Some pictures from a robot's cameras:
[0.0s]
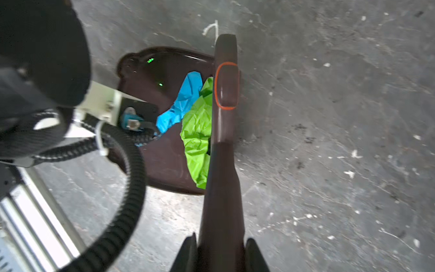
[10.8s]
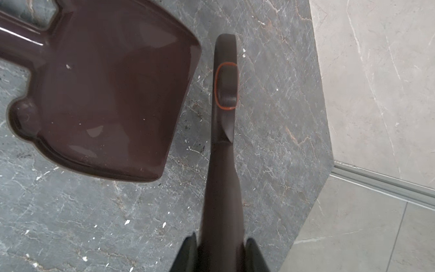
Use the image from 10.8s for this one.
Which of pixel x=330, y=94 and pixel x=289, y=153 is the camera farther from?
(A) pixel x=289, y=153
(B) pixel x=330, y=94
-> B
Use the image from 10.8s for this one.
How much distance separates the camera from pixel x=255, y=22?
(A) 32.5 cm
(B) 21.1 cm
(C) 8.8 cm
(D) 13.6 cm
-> A
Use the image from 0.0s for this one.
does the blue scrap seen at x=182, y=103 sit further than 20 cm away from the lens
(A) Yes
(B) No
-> A
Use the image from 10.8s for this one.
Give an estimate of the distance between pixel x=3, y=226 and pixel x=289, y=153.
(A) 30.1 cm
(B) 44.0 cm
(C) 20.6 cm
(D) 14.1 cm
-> B
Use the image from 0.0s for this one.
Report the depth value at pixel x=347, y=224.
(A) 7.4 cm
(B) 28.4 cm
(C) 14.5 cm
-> B
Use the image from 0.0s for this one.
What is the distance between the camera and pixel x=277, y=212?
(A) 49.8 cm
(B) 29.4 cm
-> B
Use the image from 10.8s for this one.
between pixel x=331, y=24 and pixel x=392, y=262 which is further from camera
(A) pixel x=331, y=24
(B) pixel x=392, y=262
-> B
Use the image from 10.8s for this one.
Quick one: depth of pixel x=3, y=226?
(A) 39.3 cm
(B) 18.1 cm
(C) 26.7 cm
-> B
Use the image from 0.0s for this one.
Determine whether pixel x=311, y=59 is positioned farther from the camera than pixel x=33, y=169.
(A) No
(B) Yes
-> A
